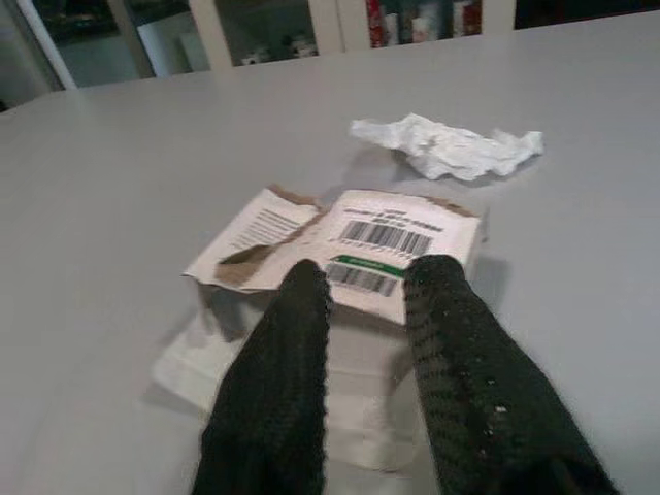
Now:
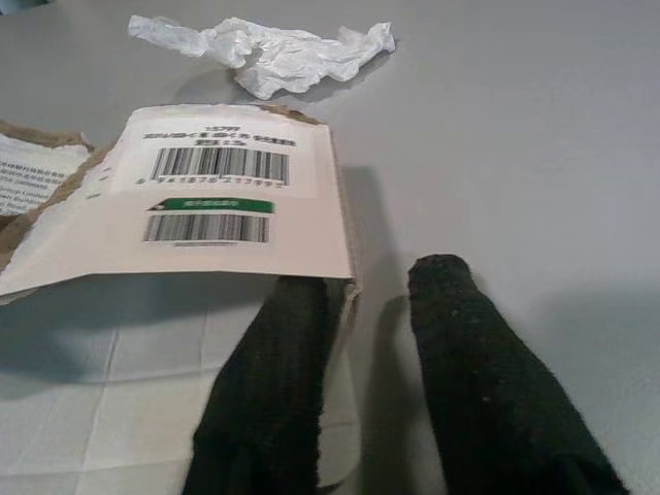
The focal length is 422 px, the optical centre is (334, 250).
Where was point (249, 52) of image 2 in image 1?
[425, 143]
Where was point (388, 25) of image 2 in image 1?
[540, 134]
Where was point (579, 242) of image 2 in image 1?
out of view
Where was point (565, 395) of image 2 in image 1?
on the gripper
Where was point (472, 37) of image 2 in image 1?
[614, 153]
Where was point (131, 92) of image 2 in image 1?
[316, 156]
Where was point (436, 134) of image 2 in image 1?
[586, 230]
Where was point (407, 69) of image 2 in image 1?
[556, 172]
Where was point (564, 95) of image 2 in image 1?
out of view
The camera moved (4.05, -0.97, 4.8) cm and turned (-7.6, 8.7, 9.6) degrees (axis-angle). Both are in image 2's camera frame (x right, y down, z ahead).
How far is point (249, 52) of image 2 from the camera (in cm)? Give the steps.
Match in image 1: (425, 143)
Lens distortion: small
Without the rotation = (425, 143) rotated by (7.6, -8.7, -9.6) degrees = (338, 75)
Parallax in x = 338 − 249 = 89 px
Pixels from centre = 338 − 334 = 4 px
Depth = (focal length × move right − pixels from centre × move ahead) ÷ parallax = (422 × 4.05 − 4 × 4.8) ÷ 89 = (1709.1 − 19.2) ÷ 89 = 1689.9 ÷ 89 = 19.0 cm
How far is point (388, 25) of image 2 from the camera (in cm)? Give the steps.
Match in image 1: (540, 134)
Lens distortion: small
Without the rotation = (540, 134) rotated by (7.6, -8.7, -9.6) degrees = (448, 52)
Parallax in x = 448 − 388 = 60 px
Pixels from centre = 448 − 334 = 114 px
Depth = (focal length × move right − pixels from centre × move ahead) ÷ parallax = (422 × 4.05 − 114 × 4.8) ÷ 60 = (1709.1 − 547.2) ÷ 60 = 1161.9 ÷ 60 = 19.4 cm
